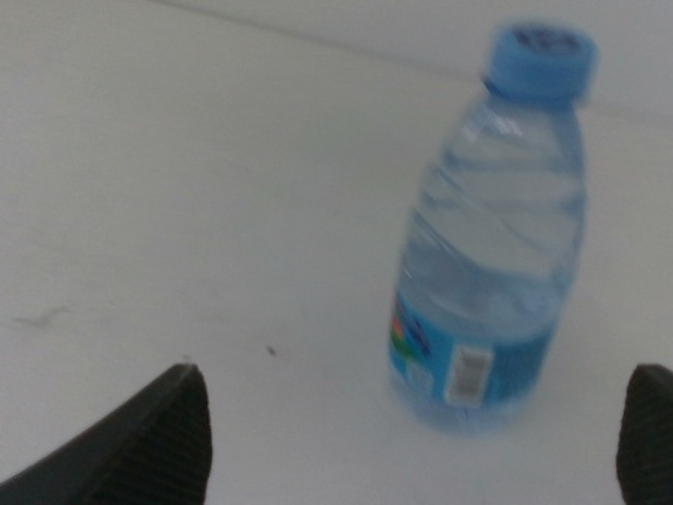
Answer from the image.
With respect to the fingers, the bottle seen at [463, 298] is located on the right.
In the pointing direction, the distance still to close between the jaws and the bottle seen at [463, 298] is 11.2cm.
